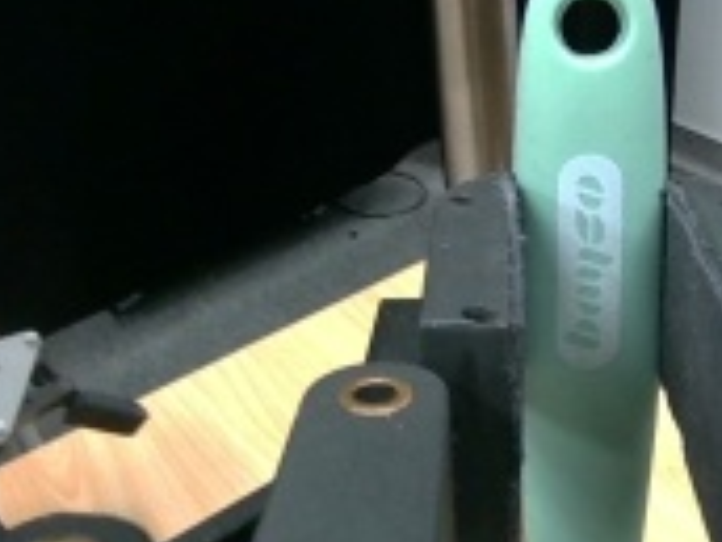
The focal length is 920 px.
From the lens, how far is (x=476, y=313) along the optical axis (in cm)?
7.6

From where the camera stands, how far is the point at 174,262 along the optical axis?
174.8 cm

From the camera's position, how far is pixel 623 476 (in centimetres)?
11.8

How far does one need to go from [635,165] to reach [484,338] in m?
0.033

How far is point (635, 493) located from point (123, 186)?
1.573 m

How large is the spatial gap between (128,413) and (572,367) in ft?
1.540

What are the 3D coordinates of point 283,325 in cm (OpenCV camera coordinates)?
(-13.0, 9.4, 168.7)

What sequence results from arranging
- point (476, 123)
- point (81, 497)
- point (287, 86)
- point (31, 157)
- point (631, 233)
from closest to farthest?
point (631, 233)
point (476, 123)
point (81, 497)
point (31, 157)
point (287, 86)

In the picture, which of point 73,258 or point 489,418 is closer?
point 489,418

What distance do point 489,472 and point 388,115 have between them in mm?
1810

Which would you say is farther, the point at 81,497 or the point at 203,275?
the point at 203,275

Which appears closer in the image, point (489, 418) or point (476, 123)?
point (489, 418)

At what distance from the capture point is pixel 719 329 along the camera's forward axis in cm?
7.8

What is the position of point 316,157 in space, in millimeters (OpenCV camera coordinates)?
(-79, -224, 1812)

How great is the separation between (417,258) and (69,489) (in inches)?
47.98

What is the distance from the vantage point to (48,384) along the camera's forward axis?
20.31 inches

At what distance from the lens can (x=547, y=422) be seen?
114mm

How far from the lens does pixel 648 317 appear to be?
4.12 inches

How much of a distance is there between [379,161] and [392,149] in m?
0.038

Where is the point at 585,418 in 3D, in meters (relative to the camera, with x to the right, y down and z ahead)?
(0.028, 0.018, 0.112)

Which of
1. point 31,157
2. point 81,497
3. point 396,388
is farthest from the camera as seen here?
point 31,157

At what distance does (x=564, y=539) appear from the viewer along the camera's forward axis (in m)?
0.125

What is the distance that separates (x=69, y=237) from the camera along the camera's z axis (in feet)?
5.301
